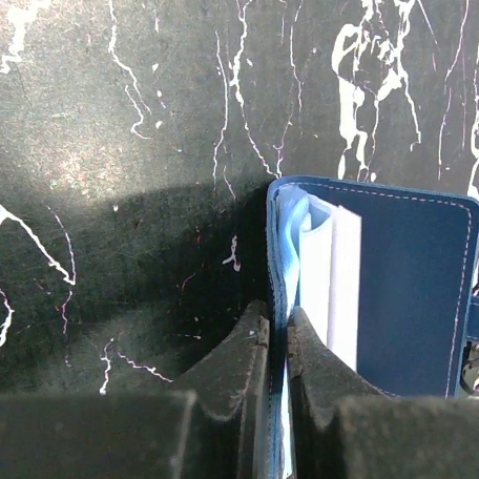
sideways move needed to align with the wallet? Report lengths in centimeters.
=> Estimate: 5.9 centimetres to the right.
How far does the TCP still need to travel forward to reach the level of the wallet? Report lengths in centimeters.
=> That'd be 1.7 centimetres.
